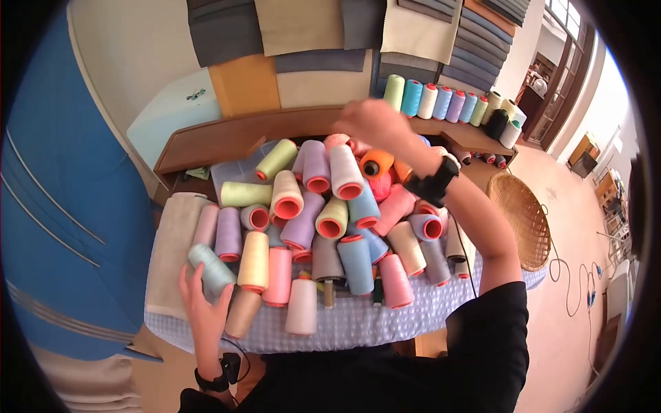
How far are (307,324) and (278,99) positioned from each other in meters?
0.583

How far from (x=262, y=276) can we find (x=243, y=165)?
0.304 metres

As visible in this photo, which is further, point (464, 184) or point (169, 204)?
point (169, 204)

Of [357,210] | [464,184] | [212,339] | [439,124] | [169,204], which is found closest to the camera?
[464,184]

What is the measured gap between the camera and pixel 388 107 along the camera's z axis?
25.7 centimetres

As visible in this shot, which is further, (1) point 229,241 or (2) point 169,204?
(2) point 169,204

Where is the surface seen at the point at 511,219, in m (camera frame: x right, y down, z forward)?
(0.594, 0.043, 0.463)

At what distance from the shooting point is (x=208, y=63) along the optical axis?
423 millimetres

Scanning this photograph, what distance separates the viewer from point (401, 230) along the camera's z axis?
0.402m

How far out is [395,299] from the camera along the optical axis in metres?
0.351

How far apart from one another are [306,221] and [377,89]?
0.444 m

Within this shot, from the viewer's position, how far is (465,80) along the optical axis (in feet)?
1.481

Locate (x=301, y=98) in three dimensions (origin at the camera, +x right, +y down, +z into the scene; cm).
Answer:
(-6.2, -32.2, 57.4)

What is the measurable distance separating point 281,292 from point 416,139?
1.091ft

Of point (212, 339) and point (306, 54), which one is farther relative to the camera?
point (306, 54)

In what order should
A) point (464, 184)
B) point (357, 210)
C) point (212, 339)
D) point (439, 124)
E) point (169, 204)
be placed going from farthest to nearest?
1. point (439, 124)
2. point (169, 204)
3. point (357, 210)
4. point (212, 339)
5. point (464, 184)

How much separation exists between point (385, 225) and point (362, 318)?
0.628 feet

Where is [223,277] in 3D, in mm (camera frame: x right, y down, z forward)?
(-168, 123, 320)

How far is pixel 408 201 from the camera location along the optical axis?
39.2 centimetres

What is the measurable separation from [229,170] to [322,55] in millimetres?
384

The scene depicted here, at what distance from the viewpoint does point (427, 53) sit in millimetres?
404

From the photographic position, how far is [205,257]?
33.5 cm

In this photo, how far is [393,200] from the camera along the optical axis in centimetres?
38.7
